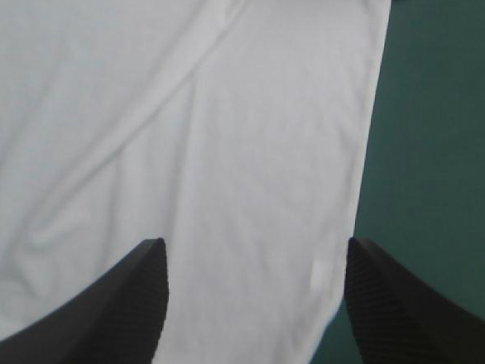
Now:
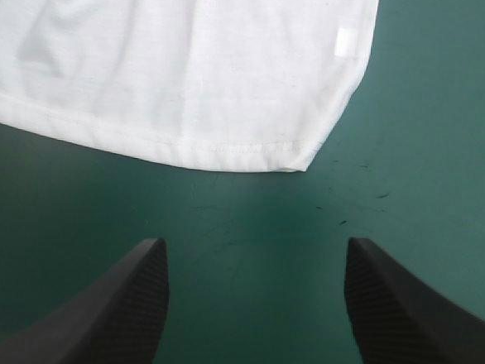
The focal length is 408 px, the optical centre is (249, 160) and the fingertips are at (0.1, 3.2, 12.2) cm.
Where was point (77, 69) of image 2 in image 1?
[52, 289]
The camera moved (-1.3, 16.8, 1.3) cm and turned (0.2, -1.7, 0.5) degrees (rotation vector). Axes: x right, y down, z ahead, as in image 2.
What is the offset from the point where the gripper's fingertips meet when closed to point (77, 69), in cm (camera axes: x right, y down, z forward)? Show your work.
In image 1: (52, 289)
Lens distortion: small
With the camera's turn undone = (52, 289) rotated by (-0.2, 1.7, -0.5) degrees = (68, 290)
Shift in y = 290 - 69 = 221 px
Pixels from centre = 290 - 160 = 130 px
Depth = (focal length · move down - pixels from centre · move ahead) / shift = (408 · 16.8 - 130 · 1.3) / 221 = (6854.4 - 169) / 221 = 6685.4 / 221 = 30.3 cm
Right of the camera ≈ -12.6 cm
Down from the camera ≈ -6.6 cm
From the fingertips = (right, down, depth) - fingertips = (-12.6, -6.6, 30.3) - (0.1, 3.2, 12.2) = (-12.7, -9.8, 18.1) cm
Would closing now pinch that exact spot? no
